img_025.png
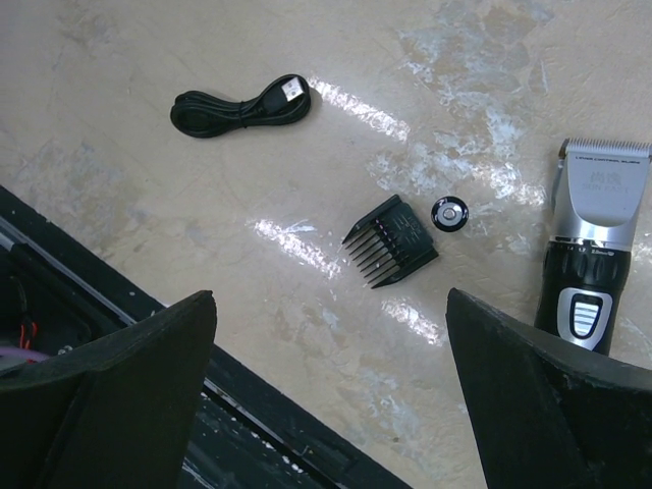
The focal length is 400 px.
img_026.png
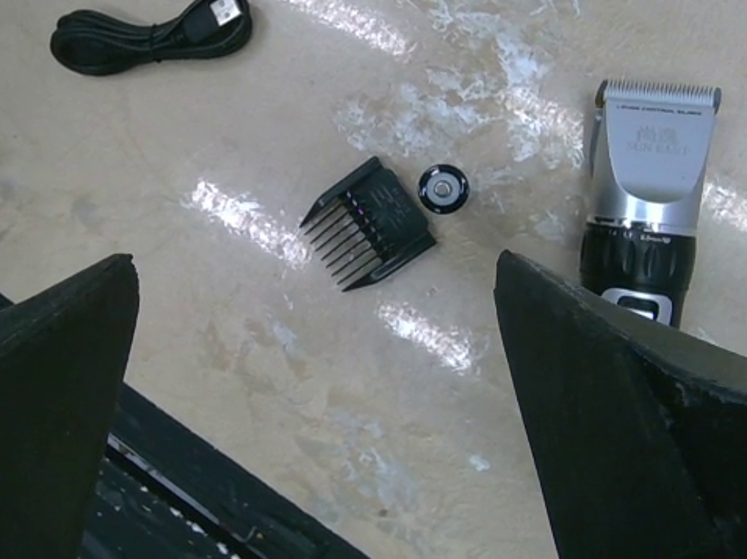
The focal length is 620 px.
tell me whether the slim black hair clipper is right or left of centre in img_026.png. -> right
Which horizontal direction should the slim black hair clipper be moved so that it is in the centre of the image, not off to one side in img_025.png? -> left
